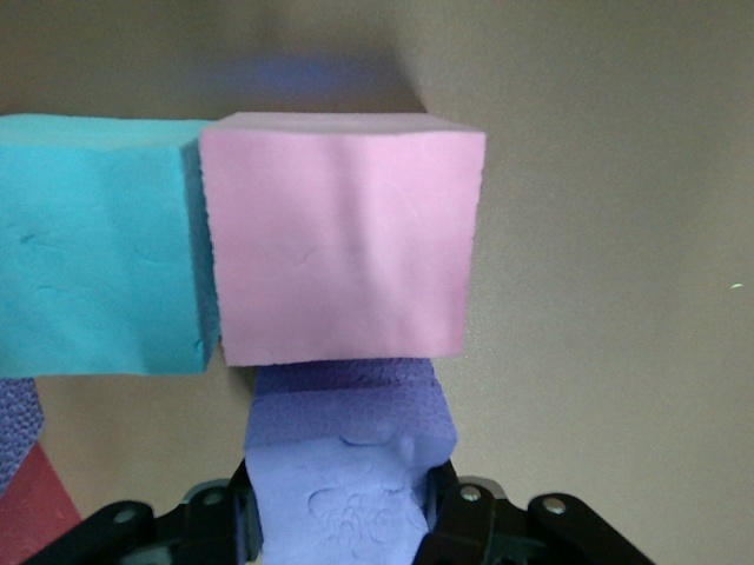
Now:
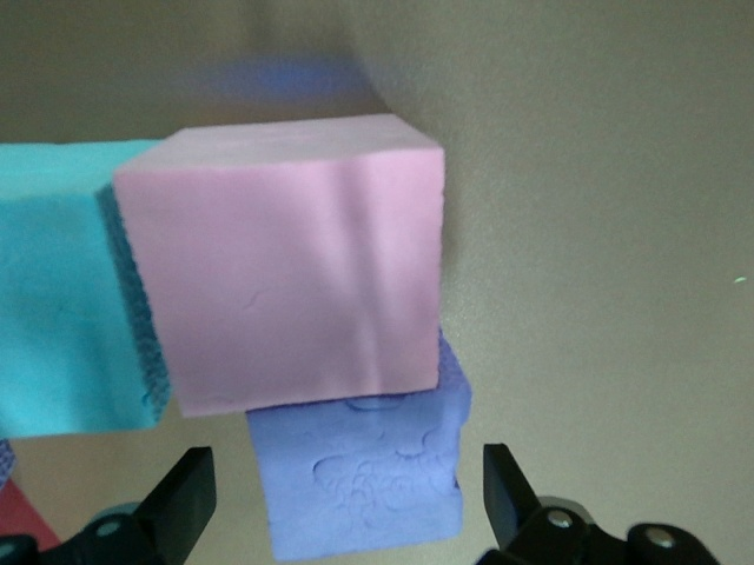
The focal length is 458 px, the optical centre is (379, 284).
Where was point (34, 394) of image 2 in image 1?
[100, 333]
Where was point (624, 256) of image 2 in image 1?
[630, 256]
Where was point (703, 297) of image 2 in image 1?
[702, 301]
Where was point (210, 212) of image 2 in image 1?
[279, 171]
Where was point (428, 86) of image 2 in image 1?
[460, 87]
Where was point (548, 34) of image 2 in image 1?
[570, 47]
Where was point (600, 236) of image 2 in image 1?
[608, 236]
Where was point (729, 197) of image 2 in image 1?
[728, 206]
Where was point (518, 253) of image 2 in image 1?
[533, 248]
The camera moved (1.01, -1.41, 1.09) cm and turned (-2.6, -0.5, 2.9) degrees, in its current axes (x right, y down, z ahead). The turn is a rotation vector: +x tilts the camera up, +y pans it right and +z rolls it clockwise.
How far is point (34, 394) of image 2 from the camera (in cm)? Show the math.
Same point in image 1: (100, 333)
Lens distortion: small
Without the rotation = (100, 333) rotated by (2.6, 0.5, -2.9) degrees = (109, 326)
Parallax in x = 109 - 34 = 75 px
Pixels from centre = 109 - 379 = -270 px
Depth = (focal length * move right - pixels from centre * move ahead) / parallax = (458 * 1.01 - (-270) * 1.09) / 75 = (462.58 - (-294.3)) / 75 = 756.88 / 75 = 10.1 cm
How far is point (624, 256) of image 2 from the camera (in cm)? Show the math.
Same point in image 1: (630, 256)
Lens distortion: small
Without the rotation = (630, 256) rotated by (2.6, 0.5, -2.9) degrees = (634, 222)
Parallax in y = 222 - 256 = -34 px
Pixels from centre = 222 - 284 = -62 px
Depth = (focal length * move down - pixels from centre * move ahead) / parallax = (458 * (-1.41) - (-62) * 1.09) / (-34) = (-645.78 - (-67.58)) / (-34) = -578.2 / (-34) = 17.0 cm
